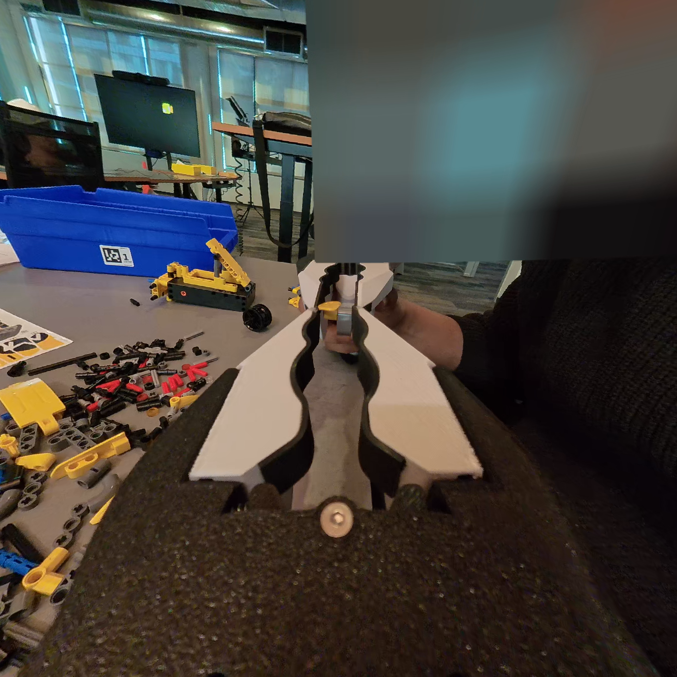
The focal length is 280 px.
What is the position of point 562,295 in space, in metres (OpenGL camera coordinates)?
(0.183, 0.035, -0.232)

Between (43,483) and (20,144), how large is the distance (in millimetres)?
2109

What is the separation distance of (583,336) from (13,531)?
35.6cm

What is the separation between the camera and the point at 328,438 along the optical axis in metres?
0.23

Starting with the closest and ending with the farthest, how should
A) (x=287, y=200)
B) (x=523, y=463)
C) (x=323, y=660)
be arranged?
(x=323, y=660), (x=523, y=463), (x=287, y=200)

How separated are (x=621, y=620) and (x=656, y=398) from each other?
113 millimetres

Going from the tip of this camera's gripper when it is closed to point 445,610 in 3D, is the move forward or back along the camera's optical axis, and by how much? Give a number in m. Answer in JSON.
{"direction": "back", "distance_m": 0.111}

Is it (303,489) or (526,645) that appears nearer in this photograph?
(526,645)

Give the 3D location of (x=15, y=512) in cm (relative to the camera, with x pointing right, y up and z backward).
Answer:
(-17.5, -9.4, -15.4)

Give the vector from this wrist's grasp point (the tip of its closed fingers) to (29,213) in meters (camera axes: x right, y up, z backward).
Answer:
(-0.421, 0.157, -0.235)

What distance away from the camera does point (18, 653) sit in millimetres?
110

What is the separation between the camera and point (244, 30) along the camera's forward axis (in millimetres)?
4706

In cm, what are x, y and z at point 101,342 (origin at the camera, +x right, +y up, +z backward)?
(-24.7, -0.4, -29.5)

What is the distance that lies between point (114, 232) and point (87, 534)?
1.381ft

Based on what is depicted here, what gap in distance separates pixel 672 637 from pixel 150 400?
32.9cm

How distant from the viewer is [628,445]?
0.532 ft

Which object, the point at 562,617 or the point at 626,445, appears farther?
the point at 626,445

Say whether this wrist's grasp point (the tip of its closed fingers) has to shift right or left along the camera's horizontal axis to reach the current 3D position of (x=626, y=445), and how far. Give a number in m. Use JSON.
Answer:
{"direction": "right", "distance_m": 0.166}

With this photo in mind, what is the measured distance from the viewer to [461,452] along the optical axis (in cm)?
6.8

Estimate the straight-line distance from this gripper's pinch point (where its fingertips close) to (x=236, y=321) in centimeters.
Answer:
26.1

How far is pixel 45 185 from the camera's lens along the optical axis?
1538 mm

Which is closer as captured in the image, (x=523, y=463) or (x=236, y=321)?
(x=523, y=463)

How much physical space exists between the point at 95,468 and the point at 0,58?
831.5cm

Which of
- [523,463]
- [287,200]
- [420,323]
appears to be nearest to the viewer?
[523,463]

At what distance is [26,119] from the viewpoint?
1.37 meters

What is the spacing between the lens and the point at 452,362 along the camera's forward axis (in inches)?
13.43

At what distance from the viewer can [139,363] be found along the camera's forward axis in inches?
10.54
